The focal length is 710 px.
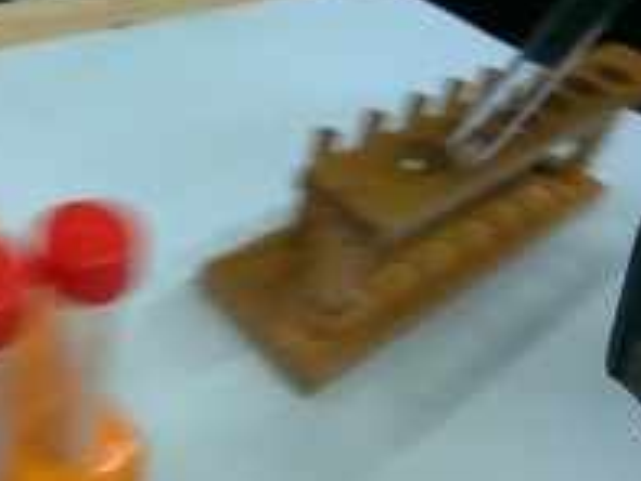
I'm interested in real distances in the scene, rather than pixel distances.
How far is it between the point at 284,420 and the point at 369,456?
32 mm

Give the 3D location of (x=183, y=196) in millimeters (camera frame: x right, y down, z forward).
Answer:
(-67, -21, 339)

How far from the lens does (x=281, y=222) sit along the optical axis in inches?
13.53

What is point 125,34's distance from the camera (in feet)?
1.472

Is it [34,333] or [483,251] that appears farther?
[483,251]

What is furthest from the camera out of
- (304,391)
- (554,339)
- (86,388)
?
(554,339)

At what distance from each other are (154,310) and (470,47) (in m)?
0.386

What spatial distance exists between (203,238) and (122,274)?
18.9 centimetres

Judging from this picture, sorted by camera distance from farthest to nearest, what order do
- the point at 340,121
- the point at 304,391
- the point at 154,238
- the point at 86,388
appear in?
the point at 340,121
the point at 154,238
the point at 304,391
the point at 86,388

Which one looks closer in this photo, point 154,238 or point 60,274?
point 60,274

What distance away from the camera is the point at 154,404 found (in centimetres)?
24.8

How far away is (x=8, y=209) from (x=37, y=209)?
13mm

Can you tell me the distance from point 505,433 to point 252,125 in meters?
0.212

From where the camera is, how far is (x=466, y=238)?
0.347 meters

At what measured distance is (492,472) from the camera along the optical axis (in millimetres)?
271

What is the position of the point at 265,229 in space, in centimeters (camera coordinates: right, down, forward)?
(-2.7, -0.6, 33.8)

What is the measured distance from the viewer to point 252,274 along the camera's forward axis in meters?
0.289

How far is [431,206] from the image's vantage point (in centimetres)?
23.7

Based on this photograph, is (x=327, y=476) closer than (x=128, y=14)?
Yes

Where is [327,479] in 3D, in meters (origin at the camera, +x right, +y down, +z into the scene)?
(0.001, 0.081, 0.247)

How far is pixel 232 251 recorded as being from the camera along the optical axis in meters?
0.297

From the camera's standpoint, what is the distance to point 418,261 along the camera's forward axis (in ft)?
1.064
